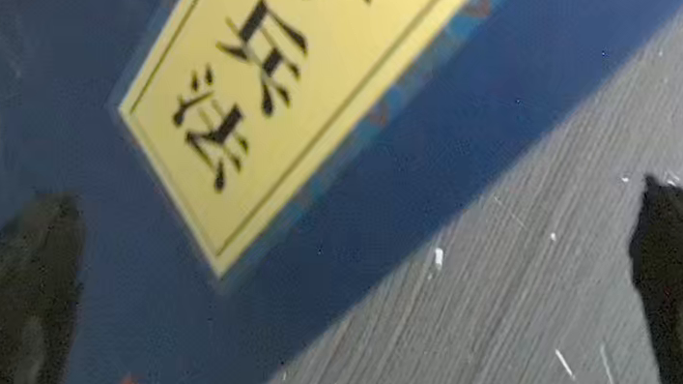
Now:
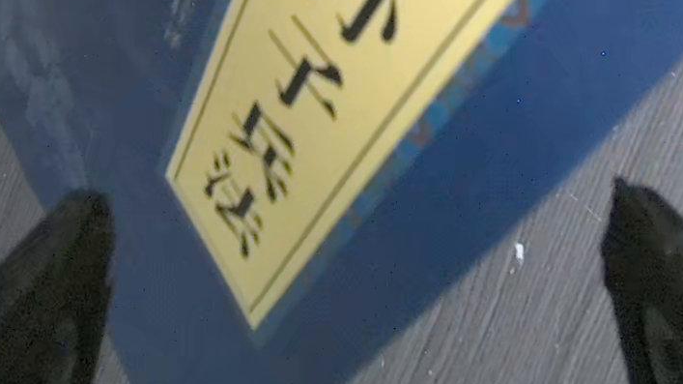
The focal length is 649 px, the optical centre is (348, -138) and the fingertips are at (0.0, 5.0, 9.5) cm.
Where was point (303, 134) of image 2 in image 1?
[322, 27]
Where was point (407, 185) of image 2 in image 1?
[454, 68]
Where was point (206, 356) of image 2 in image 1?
[148, 318]
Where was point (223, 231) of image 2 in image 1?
[192, 164]
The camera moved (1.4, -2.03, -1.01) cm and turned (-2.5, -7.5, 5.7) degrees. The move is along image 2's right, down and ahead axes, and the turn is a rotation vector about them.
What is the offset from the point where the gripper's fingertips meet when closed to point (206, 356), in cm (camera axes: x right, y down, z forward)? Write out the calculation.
Same point in image 1: (148, 318)
Lens distortion: small, but non-square pixels can throw off triangulation
Depth ≈ 14.2 cm
Right of the camera ≈ -3.1 cm
Down from the camera ≈ 10.1 cm
Offset = (right, down, depth) − fingertips = (-3.1, 10.1, 14.2) − (0.0, 5.0, 9.5) = (-3.1, 5.1, 4.7) cm
Between the fingers? no
